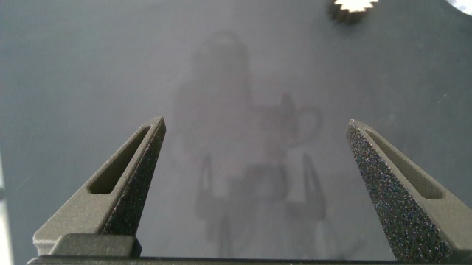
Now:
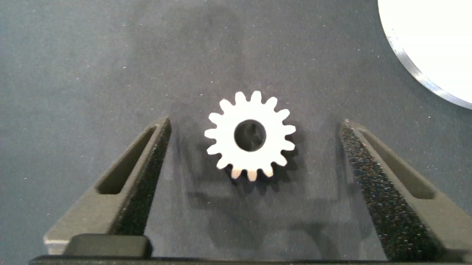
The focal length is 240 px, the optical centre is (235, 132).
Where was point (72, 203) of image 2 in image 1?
[248, 23]
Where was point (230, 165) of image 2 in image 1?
[332, 20]
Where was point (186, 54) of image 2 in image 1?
out of view
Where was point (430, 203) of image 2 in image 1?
on the gripper
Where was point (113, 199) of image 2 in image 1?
on the gripper
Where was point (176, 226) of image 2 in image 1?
[298, 43]
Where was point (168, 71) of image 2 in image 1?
out of view
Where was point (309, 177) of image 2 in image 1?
[372, 33]
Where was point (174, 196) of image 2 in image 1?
[300, 29]
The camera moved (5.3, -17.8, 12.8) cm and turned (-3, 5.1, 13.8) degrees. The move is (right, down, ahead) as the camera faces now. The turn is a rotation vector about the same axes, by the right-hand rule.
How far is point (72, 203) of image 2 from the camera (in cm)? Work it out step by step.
Same point in image 1: (248, 23)
Lens distortion: small
With the camera's turn undone = (248, 23) rotated by (3, -5.1, -13.8) degrees = (198, 10)
Parallax in y = 10 - 203 = -193 px
Pixels from centre = 10 - 132 = -122 px
Depth = (focal length × move down - pixels from centre × move ahead) / parallax = (240 × (-17.8) - (-122) × 12.8) / (-193) = (-4272 - (-1561.6)) / (-193) = -2710.4 / (-193) = 14.0 cm
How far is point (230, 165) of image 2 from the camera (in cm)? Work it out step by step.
Same point in image 1: (332, 20)
Lens distortion: small
With the camera's turn undone = (332, 20) rotated by (3, -5.1, -13.8) degrees = (280, -10)
Parallax in y = -10 - 165 = -175 px
Pixels from centre = -10 - 132 = -142 px
Depth = (focal length × move down - pixels from centre × move ahead) / parallax = (240 × (-17.8) - (-142) × 12.8) / (-175) = (-4272 - (-1817.6)) / (-175) = -2454.4 / (-175) = 14.0 cm
